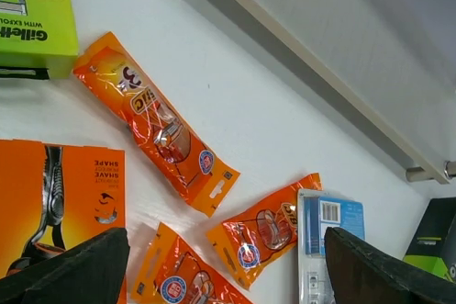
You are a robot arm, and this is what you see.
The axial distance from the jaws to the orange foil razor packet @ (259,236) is 13.2 centimetres.
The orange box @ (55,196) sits 18.6 centimetres from the gripper's fingertips.
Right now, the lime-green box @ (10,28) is 22.2 centimetres from the gripper tips.
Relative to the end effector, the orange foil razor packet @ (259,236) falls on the right.
